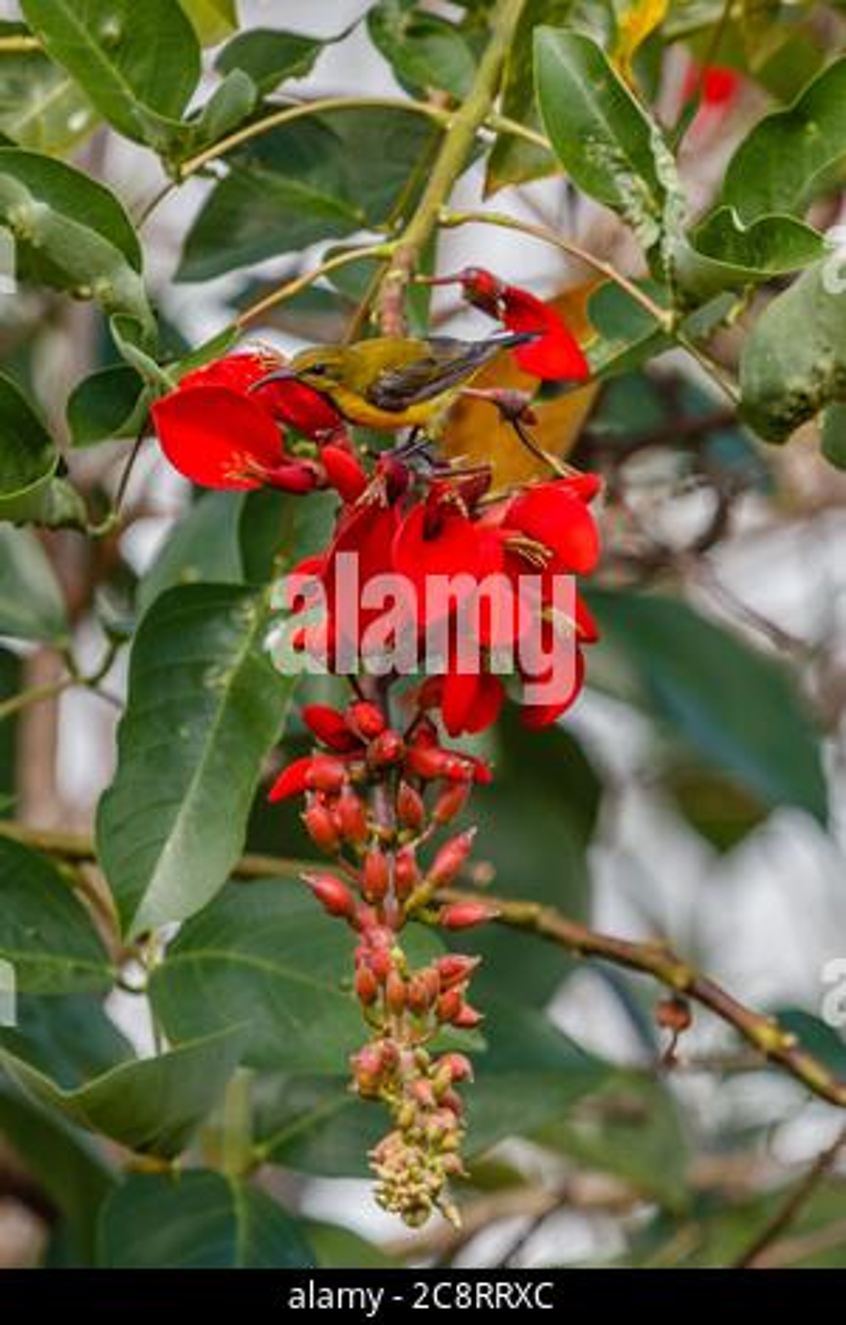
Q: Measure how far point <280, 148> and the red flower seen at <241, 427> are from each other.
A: Approx. 0.4 m.
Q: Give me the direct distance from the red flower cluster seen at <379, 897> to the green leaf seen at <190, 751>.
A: Approx. 0.2 m.
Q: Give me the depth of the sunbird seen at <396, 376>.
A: Approx. 1.3 m.
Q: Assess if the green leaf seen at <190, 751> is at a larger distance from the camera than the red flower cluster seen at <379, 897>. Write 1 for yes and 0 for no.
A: 1
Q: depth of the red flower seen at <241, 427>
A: Approx. 1.3 m.
